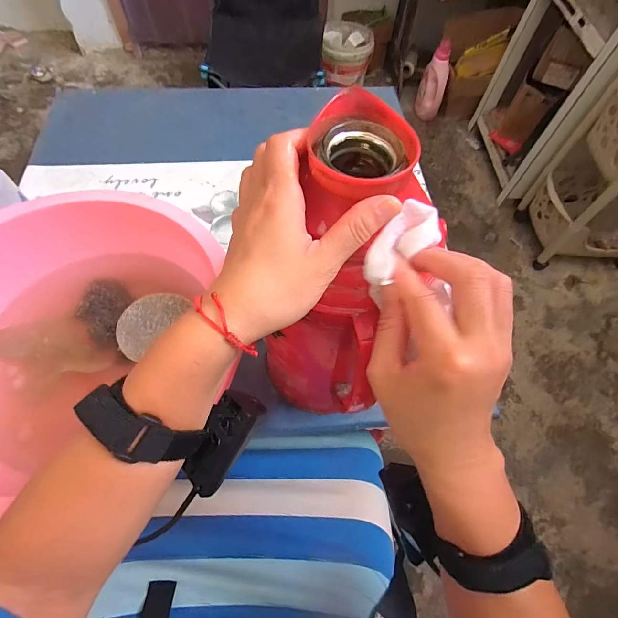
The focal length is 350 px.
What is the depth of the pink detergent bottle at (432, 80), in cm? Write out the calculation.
Opposite edges: (444, 38), (423, 120)
Actual size ~ 39.0 cm
Apparent size = sqrt((444 - 423)**2 + (120 - 38)**2) = 85 px
Distance from the camera = focal length * actual size / apparent size = 350 * 39.0 / 85 = 160.6 cm
